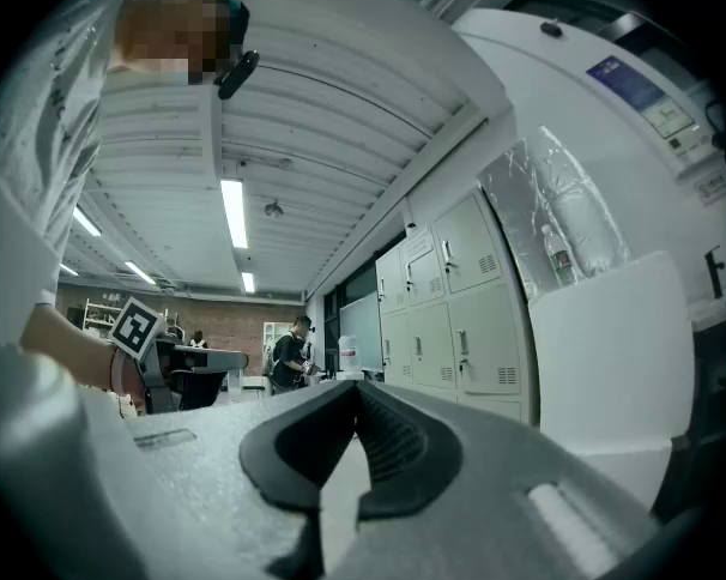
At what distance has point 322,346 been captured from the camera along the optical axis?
4.47 meters

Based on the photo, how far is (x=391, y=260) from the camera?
129.7 cm

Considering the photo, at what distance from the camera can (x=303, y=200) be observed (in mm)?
2088

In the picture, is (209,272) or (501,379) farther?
(209,272)

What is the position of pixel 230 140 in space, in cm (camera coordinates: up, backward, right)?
(138.9, -114.7, -120.8)

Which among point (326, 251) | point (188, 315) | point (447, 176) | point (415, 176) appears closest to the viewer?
point (447, 176)

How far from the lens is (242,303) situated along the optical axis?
458.1cm

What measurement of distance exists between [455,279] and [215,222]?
3.03m

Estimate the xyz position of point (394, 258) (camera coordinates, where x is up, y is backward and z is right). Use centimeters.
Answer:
(22.4, -126.1, 22.5)

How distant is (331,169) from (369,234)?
103.7 cm

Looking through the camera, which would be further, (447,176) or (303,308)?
(303,308)

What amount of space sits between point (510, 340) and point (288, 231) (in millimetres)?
2949

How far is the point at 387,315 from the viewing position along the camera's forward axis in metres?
1.28

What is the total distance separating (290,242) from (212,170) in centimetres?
180.2

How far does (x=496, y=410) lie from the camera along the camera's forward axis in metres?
0.55

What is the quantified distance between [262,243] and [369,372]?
2853 mm

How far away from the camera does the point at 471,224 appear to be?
74.9cm

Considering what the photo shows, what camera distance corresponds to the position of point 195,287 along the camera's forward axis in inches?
153.88

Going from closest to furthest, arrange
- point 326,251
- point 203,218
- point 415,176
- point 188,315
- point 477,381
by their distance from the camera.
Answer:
point 477,381 < point 415,176 < point 203,218 < point 326,251 < point 188,315

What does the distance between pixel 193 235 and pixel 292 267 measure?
2112 mm

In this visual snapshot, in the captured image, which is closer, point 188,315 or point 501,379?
point 501,379

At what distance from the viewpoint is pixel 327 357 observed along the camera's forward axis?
171.85 inches

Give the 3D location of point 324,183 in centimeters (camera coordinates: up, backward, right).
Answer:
(121.8, -187.4, -43.9)
